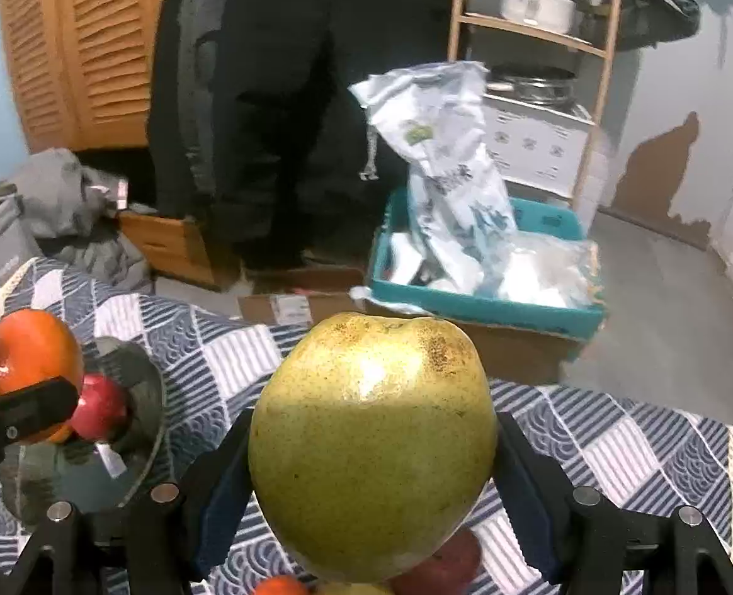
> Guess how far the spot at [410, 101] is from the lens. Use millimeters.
484
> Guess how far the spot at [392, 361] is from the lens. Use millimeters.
91
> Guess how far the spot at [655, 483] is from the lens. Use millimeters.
293
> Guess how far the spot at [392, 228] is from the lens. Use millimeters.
647
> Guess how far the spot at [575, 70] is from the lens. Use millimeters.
745
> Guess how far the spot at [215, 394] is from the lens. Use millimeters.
372
